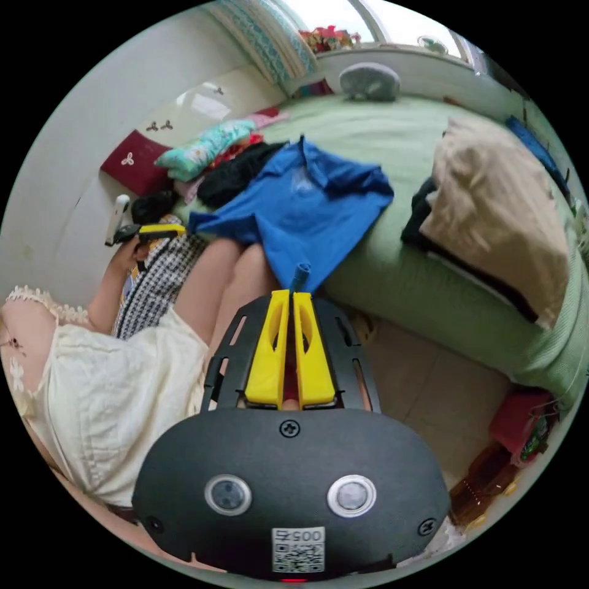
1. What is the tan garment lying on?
The tan garment is lying on top of dark clothing on the bed.
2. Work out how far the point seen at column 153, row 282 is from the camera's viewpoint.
I'd say 61.3 centimetres.
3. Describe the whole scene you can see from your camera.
A bed with a green cover stands by a window, with clothes and pillows spread over it. A person in a cream-coloured outfit is beside the bed, with a hand on another gripper that has yellow fingers. Your own black gripper with yellow fingers reaches in from the bottom of the view.
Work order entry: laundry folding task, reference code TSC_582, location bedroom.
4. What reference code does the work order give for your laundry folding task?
TSC_582
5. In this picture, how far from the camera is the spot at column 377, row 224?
The camera is 25.9 centimetres from the spot at column 377, row 224.
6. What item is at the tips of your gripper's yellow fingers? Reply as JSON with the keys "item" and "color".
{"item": "shirt", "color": "blue"}
